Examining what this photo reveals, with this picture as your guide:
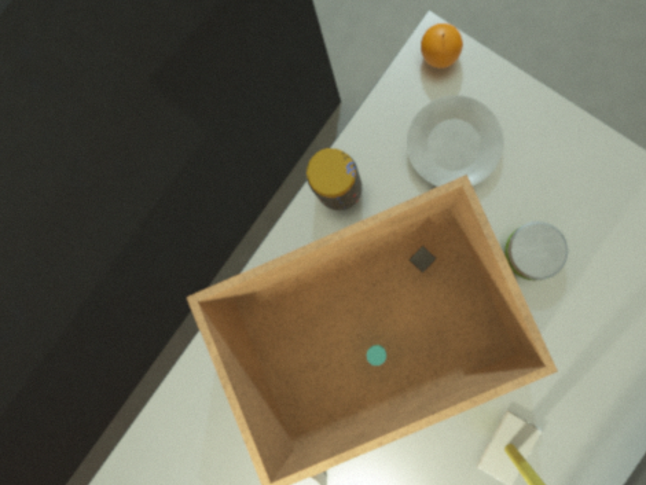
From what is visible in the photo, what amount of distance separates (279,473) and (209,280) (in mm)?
1135

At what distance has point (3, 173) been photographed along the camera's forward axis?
77.2 cm

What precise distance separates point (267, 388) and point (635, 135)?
1455mm

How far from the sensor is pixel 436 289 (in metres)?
0.857

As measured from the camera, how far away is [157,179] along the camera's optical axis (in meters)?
1.130

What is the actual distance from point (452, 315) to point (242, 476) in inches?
15.64

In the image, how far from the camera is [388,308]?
2.833 feet

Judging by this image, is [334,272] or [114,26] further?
[334,272]

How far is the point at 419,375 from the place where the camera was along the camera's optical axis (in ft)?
2.782

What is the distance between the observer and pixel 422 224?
0.869m

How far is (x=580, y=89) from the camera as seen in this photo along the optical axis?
1.755 meters

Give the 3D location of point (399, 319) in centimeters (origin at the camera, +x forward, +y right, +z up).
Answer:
(86.0, 11.5, -11.6)

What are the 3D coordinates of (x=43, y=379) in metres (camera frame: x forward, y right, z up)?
(1.244, -0.585, -0.289)

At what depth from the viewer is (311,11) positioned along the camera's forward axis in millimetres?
1254

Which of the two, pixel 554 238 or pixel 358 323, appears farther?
pixel 358 323

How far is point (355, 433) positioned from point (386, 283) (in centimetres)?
22.3

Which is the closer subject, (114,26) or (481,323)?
(114,26)
